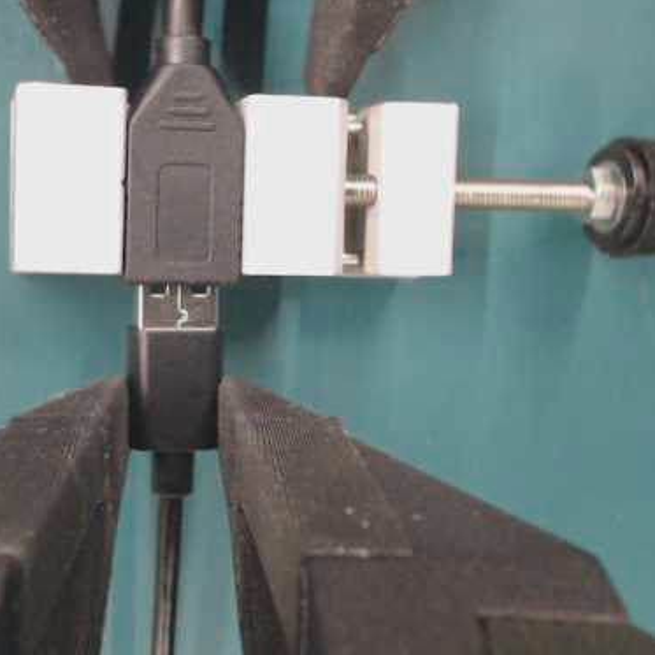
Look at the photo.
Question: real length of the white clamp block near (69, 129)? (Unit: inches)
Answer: 1.0

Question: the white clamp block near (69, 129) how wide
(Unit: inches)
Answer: 0.6

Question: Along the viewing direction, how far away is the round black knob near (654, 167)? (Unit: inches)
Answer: 6.7

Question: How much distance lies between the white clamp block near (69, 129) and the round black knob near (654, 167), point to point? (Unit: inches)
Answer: 3.4

